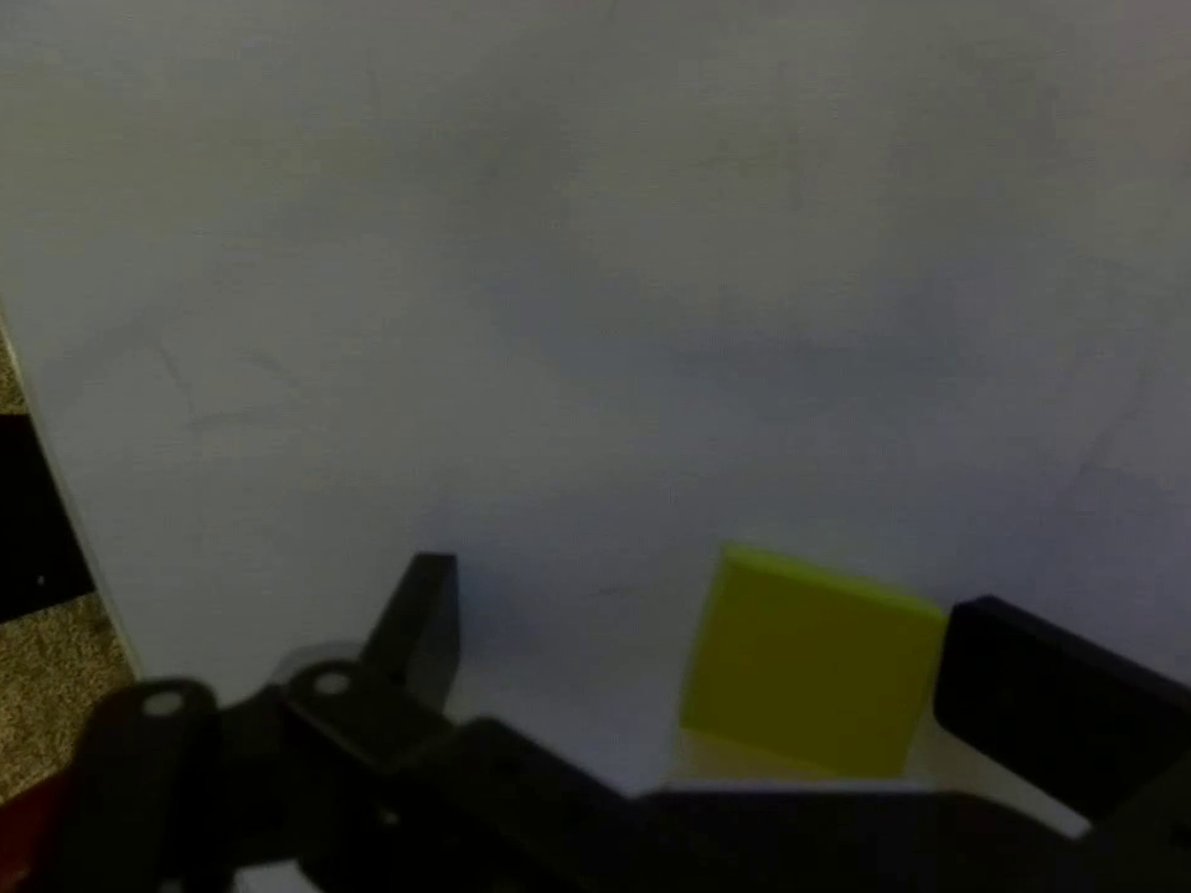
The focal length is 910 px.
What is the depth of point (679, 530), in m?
0.150
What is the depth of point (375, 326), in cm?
15.5
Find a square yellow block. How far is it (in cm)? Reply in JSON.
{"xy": [819, 662], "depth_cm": 13.9}
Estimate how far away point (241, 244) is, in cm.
15.8
